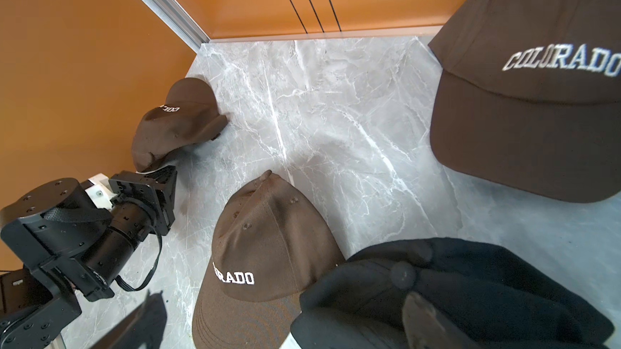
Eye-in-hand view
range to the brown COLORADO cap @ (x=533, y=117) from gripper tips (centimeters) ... 26.7
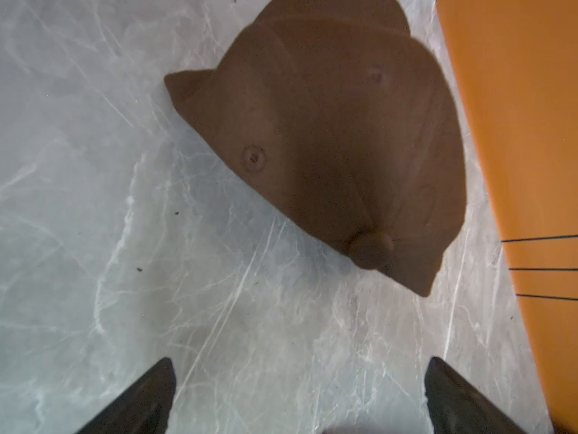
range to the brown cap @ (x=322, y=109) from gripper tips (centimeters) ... 8.9
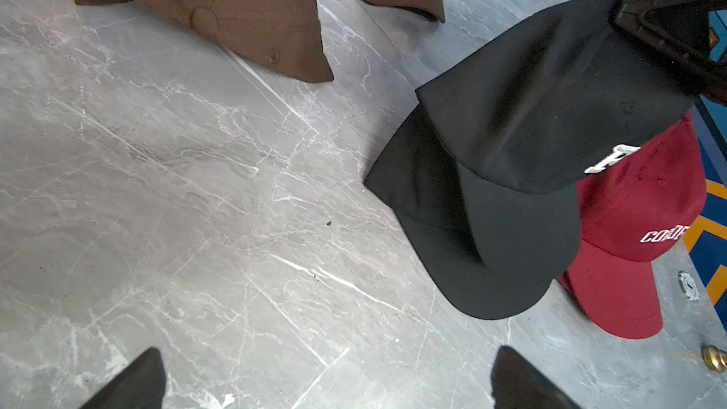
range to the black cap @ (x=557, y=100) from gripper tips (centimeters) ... 22.1
